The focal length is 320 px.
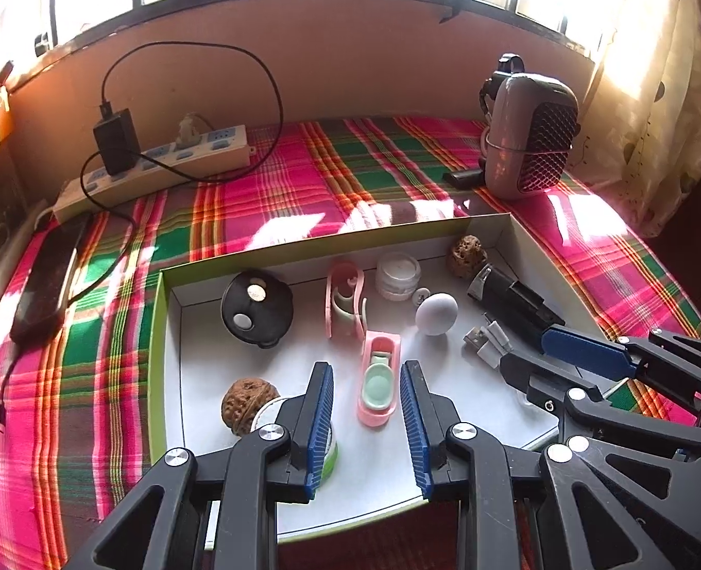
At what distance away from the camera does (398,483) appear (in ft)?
0.415

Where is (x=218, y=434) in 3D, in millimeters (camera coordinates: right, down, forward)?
(-67, 74, 137)

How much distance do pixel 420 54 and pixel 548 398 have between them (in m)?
0.462

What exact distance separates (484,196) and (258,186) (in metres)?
0.223

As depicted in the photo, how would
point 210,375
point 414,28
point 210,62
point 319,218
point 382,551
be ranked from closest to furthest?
point 382,551 → point 210,375 → point 319,218 → point 210,62 → point 414,28

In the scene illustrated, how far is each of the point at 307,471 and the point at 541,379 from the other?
0.346ft

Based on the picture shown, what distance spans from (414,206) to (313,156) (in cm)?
13.8

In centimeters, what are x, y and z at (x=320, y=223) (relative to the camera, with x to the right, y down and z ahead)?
(-2.4, -4.9, 24.8)

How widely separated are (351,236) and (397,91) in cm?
34.8

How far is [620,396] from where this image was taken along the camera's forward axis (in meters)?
0.149

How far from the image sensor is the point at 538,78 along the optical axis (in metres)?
0.204

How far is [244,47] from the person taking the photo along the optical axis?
1.004 ft

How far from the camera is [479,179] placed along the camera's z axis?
305mm

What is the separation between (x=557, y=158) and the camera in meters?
0.256

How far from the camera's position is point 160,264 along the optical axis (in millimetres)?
214

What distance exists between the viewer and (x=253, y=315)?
16.4 centimetres

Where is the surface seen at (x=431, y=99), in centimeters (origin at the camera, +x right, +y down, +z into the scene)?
(12.5, -29.3, 42.7)

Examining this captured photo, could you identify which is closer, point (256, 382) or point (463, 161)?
point (256, 382)

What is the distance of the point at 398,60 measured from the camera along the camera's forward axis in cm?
36.9

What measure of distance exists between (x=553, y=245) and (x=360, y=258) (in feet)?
0.612

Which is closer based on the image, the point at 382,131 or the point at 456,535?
the point at 456,535

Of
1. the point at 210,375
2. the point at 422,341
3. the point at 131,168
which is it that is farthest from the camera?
the point at 131,168

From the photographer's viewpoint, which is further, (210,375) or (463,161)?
(463,161)
